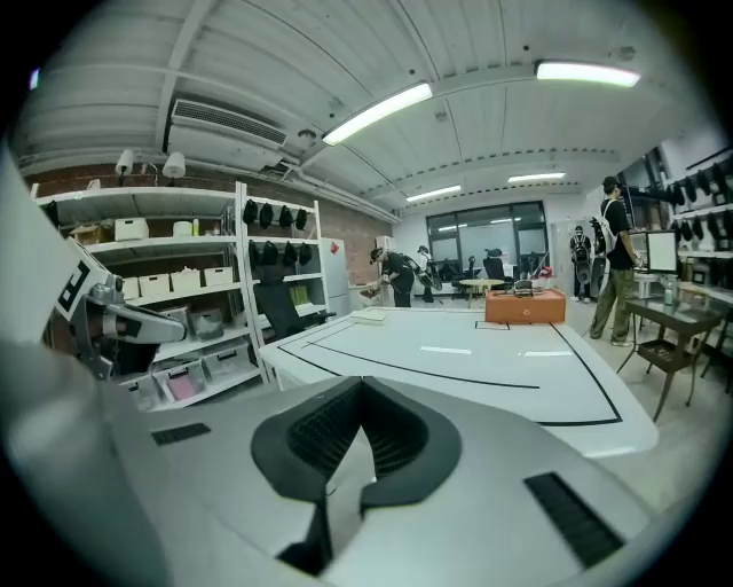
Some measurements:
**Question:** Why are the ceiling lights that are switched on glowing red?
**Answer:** The ceiling lights are actually glowing white, not red.

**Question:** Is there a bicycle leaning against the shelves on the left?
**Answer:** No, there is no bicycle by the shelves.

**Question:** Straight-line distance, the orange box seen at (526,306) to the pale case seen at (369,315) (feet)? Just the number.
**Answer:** 1.7

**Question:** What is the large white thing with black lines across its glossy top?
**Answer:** A table

